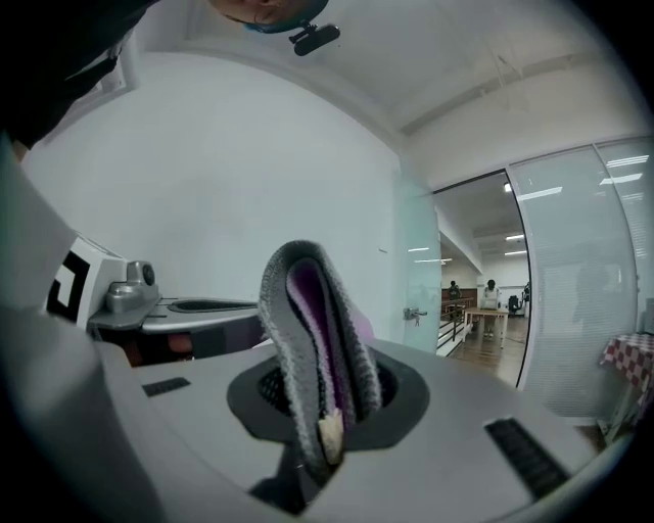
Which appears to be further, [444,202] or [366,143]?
[444,202]

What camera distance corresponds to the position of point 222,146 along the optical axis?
1.640 ft

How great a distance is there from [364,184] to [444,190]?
4.042ft

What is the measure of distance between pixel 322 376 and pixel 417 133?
8.229 feet

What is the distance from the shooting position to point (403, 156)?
4.786 ft

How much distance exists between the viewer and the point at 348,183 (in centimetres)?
90.2

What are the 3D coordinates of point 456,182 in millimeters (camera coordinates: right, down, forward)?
(1364, -842, 1289)

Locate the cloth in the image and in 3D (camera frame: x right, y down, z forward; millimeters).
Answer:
(312, 347), at (-11, 52, 84)

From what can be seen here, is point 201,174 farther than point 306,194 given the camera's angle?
No

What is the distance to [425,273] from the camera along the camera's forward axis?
3.959 ft

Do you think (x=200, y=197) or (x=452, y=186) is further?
(x=452, y=186)

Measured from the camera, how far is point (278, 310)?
9.0 cm

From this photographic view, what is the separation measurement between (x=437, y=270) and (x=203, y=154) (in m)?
1.930

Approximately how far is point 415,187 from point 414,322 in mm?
1337

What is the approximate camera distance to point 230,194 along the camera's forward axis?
0.525 metres

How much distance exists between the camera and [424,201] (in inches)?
58.34

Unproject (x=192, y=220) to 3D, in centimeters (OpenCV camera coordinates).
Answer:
(-49.9, -14.5, 44.1)

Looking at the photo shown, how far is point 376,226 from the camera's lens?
3.277ft
